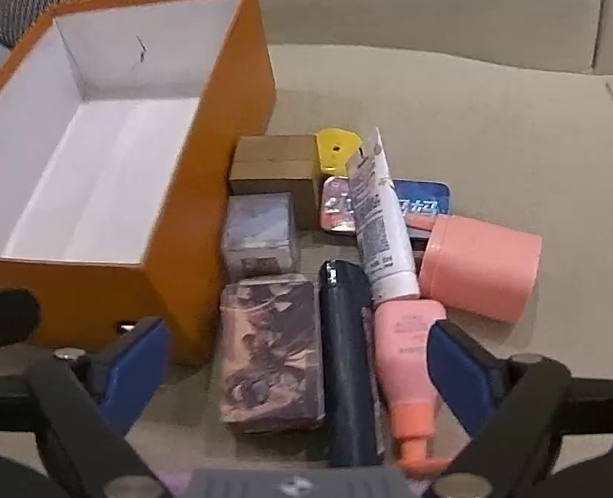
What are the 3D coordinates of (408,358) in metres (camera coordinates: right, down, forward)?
(0.057, 0.062, 0.308)

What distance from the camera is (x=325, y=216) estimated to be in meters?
0.399

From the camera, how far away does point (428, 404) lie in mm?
306

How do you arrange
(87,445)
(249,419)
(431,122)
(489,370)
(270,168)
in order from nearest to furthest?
(87,445) → (489,370) → (249,419) → (270,168) → (431,122)

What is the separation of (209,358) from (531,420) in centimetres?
30.2

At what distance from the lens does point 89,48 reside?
497 millimetres

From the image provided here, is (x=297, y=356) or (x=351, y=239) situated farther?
(x=351, y=239)

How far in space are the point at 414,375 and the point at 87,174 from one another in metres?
0.336

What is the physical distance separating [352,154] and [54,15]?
322 mm

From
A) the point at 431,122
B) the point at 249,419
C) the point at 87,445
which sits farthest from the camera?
the point at 431,122

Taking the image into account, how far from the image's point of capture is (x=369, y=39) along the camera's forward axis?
58.4 cm

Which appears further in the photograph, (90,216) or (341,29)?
(341,29)

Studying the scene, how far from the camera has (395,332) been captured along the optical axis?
316mm

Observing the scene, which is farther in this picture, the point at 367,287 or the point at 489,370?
the point at 367,287

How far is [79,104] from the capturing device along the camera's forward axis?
0.531 meters

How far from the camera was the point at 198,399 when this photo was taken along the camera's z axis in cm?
34.5

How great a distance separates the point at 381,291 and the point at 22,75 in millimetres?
362

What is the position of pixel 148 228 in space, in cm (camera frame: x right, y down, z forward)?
(-12.4, -1.5, 43.0)

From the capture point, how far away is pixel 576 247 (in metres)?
0.392

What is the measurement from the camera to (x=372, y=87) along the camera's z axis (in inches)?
20.93

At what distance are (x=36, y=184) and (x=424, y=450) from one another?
1.307 ft

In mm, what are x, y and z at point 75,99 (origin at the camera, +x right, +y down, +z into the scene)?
(-236, -148, 521)

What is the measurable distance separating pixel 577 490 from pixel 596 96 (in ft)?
1.743
